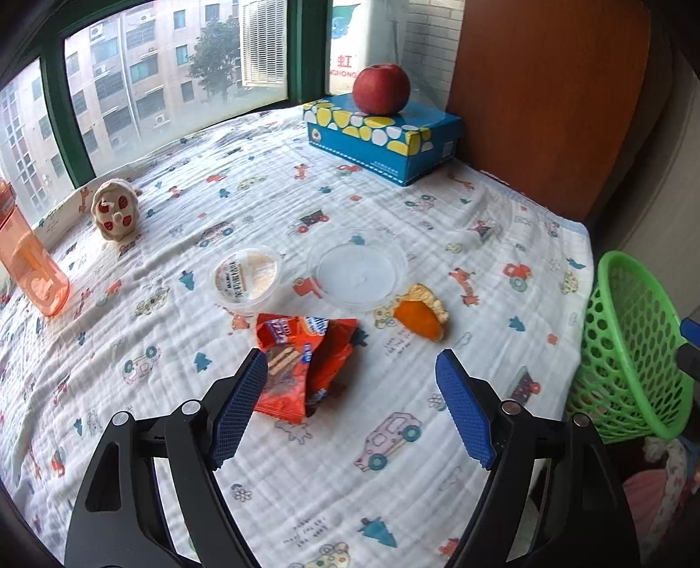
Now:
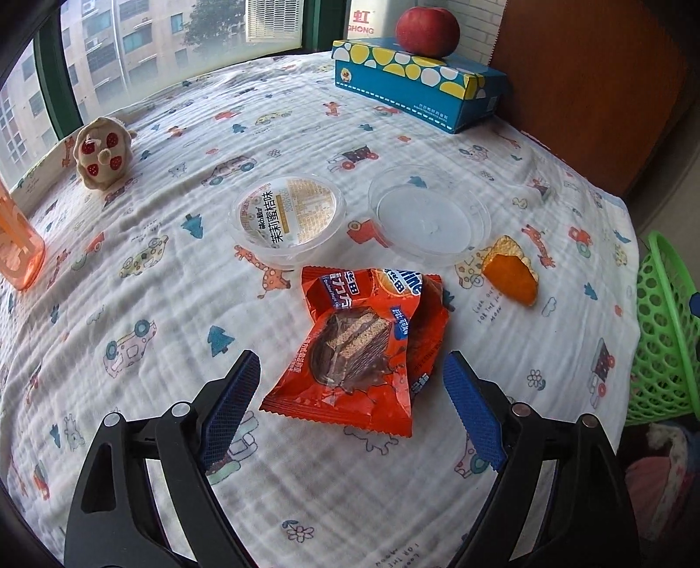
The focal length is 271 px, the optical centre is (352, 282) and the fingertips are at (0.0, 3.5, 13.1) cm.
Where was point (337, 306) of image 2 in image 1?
[278, 341]
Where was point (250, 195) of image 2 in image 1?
[222, 263]
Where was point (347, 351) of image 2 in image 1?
[273, 371]
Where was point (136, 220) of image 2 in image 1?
[145, 272]
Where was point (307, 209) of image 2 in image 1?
[259, 273]
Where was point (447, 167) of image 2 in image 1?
[389, 222]
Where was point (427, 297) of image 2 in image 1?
[334, 336]
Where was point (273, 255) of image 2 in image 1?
[235, 307]
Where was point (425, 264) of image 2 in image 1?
[348, 310]
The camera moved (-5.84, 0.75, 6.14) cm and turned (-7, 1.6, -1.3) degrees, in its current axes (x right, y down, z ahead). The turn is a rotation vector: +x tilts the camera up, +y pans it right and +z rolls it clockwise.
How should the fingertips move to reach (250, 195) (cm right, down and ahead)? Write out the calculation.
Match in image 1: (222, 263)
Lens distortion: too large to triangulate
Estimated depth ≈ 15.0 cm
Right of the camera ≈ -6.2 cm
Down from the camera ≈ -5.3 cm
Offset = (right, down, depth) - fingertips = (-6.2, -5.3, 15.0) - (0.0, 3.5, 13.1) = (-6.2, -8.8, 1.9) cm
If I closed now, would that point be between the fingertips? no
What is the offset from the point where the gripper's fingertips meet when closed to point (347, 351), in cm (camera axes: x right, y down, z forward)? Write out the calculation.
Match in image 1: (273, 371)
Lens distortion: too large to triangulate
Estimated depth ≈ 11.6 cm
Right of the camera = (x - centre x) * depth / focal length = (347 - 352) * 11.6 / 271 = -0.2 cm
Down from the camera = (y - centre y) * depth / focal length = (351 - 282) * 11.6 / 271 = 3.0 cm
Offset = (right, down, depth) - fingertips = (-0.2, 3.0, 11.6) - (0.0, 3.5, 13.1) = (-0.2, -0.5, -1.5) cm
If I closed now, would that point be between the fingertips? yes
